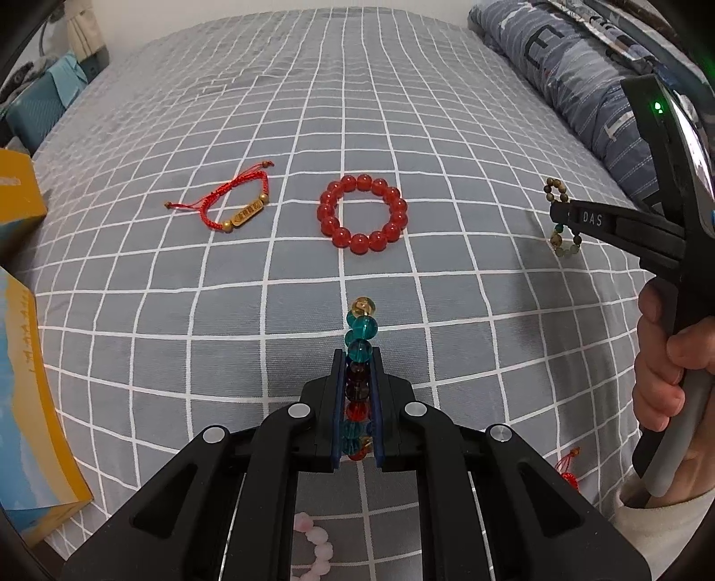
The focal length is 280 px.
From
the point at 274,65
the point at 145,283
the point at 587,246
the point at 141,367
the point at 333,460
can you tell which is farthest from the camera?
the point at 274,65

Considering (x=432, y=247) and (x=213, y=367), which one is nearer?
(x=213, y=367)

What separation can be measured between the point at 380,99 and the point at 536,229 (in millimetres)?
275

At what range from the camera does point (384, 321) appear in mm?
166

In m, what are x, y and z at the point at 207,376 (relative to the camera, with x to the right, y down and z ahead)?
(-0.088, 0.049, 0.141)

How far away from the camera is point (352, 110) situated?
29.1 centimetres

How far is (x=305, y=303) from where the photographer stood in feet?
0.549

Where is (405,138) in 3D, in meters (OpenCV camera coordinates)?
(0.056, -0.172, 0.266)

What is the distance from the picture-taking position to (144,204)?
0.198 meters

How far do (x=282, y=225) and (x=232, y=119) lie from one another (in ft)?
0.698

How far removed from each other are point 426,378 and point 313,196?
6.26 inches

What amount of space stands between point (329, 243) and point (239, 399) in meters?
0.118

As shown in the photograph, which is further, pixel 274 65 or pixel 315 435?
pixel 274 65

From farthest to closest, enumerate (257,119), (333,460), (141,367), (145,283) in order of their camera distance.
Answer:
(257,119) → (145,283) → (141,367) → (333,460)

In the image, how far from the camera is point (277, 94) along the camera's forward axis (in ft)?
1.012

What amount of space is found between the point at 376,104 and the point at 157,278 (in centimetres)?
33.3

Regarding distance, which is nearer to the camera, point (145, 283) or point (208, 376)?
point (208, 376)

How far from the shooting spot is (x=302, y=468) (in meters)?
0.062

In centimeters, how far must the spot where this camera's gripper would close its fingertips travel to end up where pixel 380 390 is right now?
4.8

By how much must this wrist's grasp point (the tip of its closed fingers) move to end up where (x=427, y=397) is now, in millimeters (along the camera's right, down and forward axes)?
(42, 26, 18)

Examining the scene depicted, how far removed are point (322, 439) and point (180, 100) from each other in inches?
20.96

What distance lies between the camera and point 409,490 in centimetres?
12.5

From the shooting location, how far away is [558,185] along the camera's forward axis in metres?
0.173

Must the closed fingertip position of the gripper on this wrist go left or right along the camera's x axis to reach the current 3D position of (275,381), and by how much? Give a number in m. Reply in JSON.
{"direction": "left", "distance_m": 0.045}

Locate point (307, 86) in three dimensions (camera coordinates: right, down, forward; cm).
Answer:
(-7.3, -31.2, 32.4)

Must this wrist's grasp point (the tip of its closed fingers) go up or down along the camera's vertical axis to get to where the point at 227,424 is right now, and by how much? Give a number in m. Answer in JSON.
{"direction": "down", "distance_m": 0.039}

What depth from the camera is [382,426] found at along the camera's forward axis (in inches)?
2.72
